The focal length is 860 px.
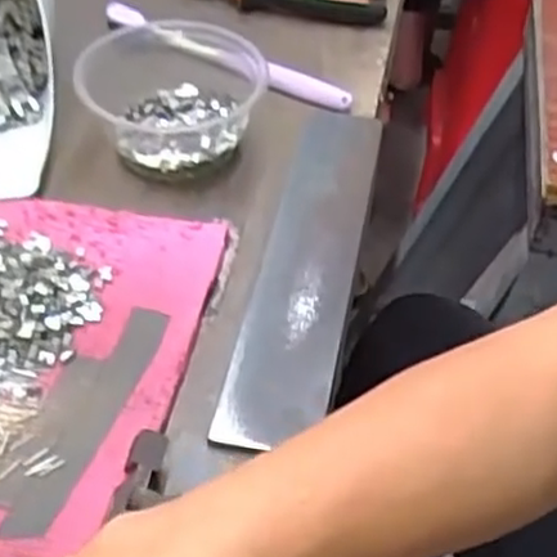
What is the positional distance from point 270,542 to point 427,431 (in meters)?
0.067

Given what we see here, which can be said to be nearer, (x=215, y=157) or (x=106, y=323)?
(x=106, y=323)

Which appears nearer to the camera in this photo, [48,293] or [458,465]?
[458,465]

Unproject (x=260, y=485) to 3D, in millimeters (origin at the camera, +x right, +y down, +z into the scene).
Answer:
(-6, 71, 297)

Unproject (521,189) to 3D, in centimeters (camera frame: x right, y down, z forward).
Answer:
(25.8, -9.4, 90.3)

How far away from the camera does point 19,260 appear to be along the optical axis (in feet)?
1.404

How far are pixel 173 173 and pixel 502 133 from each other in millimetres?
460

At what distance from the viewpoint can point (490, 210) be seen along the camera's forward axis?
3.065 feet

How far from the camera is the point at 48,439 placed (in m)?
0.375

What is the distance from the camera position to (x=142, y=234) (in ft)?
1.507

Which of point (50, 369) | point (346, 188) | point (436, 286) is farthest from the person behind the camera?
point (436, 286)

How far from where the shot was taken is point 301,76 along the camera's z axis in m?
0.558

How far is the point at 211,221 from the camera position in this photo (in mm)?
472

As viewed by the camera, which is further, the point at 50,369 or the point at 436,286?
the point at 436,286

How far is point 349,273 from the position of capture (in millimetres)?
449

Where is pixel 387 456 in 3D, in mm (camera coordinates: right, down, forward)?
(38, 61, 297)

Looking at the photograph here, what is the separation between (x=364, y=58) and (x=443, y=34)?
1.332 m

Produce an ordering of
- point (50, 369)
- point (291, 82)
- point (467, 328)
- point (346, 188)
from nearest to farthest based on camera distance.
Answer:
point (50, 369) → point (346, 188) → point (291, 82) → point (467, 328)

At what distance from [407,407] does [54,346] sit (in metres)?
0.177

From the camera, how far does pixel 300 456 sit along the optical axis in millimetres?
307

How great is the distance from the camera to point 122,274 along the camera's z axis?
1.441 ft

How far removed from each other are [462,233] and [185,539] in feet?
2.426

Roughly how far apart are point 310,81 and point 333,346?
0.693 ft
